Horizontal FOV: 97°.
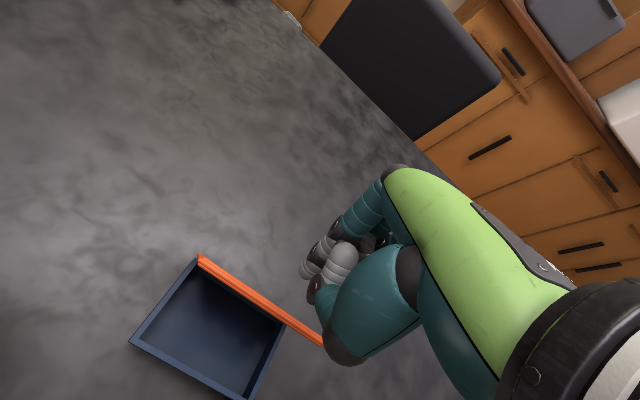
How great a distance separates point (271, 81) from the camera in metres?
0.512

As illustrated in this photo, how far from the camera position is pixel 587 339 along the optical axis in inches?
2.00

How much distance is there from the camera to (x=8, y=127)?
0.905 ft

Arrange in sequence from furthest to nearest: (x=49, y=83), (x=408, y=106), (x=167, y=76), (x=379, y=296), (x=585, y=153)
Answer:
(x=585, y=153), (x=408, y=106), (x=167, y=76), (x=49, y=83), (x=379, y=296)

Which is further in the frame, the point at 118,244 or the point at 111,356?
the point at 118,244

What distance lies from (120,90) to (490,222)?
42.2cm

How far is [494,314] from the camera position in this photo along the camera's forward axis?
6.7cm

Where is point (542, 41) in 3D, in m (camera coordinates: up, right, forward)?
(0.719, 1.009, 1.293)

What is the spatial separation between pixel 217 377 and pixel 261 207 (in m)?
0.203

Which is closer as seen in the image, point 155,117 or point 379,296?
point 379,296

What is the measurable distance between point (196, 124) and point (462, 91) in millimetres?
687

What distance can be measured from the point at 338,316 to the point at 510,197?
2.271 metres

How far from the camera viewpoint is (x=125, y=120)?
13.42 inches

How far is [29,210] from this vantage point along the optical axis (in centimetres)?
26.1

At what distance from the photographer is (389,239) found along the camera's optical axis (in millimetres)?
179

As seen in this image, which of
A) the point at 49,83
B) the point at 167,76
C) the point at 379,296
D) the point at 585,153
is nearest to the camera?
the point at 379,296

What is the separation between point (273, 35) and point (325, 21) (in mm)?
1626

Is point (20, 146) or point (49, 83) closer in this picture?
point (20, 146)

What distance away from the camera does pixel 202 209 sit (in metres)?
0.351

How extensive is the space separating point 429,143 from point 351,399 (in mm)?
1811

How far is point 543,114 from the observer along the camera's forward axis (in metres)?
1.545

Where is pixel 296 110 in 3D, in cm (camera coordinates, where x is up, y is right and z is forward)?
(16.3, -4.3, 51.9)

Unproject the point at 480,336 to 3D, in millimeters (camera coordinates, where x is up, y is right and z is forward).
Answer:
(-32, 38, 67)
